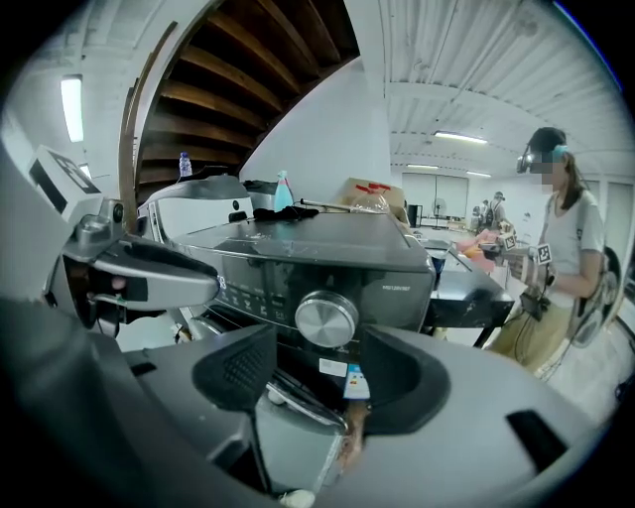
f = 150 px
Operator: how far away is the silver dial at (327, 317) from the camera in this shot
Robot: 138 millimetres
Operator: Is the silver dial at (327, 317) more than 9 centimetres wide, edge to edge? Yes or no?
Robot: no
